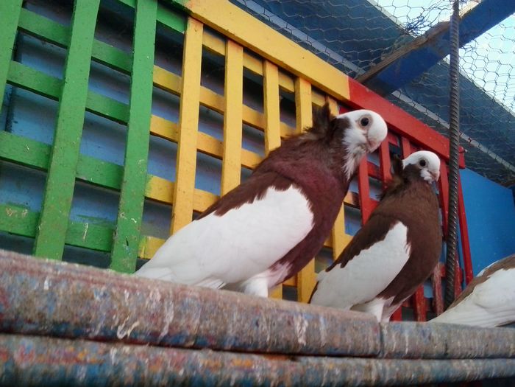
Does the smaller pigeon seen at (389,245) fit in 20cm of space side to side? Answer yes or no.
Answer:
yes
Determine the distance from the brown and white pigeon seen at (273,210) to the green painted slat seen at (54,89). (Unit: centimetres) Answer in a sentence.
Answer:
The distance from the brown and white pigeon seen at (273,210) to the green painted slat seen at (54,89) is 34.6cm.
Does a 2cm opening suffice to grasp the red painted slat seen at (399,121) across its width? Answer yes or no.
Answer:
no
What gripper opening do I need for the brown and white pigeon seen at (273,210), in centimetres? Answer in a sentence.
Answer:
The brown and white pigeon seen at (273,210) measures 12.0cm across.
